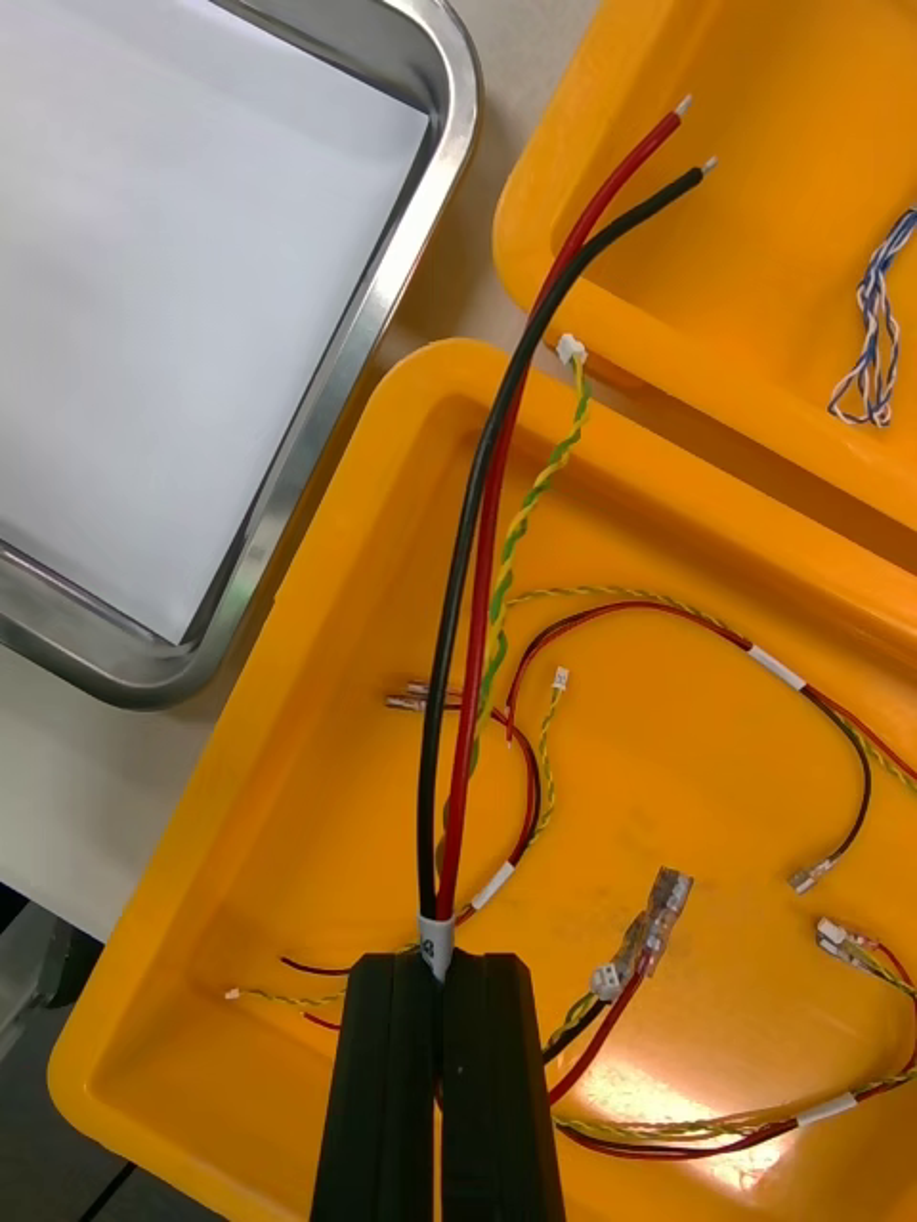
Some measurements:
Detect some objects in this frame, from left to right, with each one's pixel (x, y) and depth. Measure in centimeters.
- white paper sheet: [193, 201]; 26.9 cm
- yellow plastic tray: [291, 833]; 30.9 cm
- metal tray: [417, 52]; 23.4 cm
- yellow plastic tray: [736, 302]; 25.2 cm
- blue and white wire: [875, 384]; 24.7 cm

